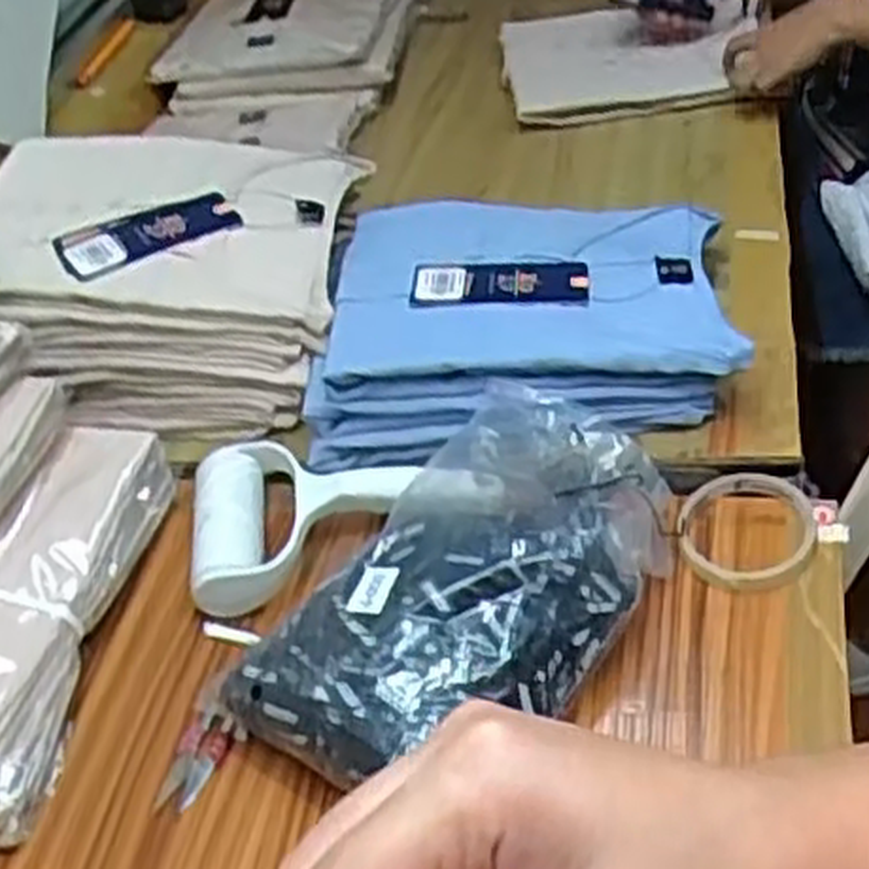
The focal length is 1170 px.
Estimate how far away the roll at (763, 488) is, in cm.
71.8
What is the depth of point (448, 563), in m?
0.63
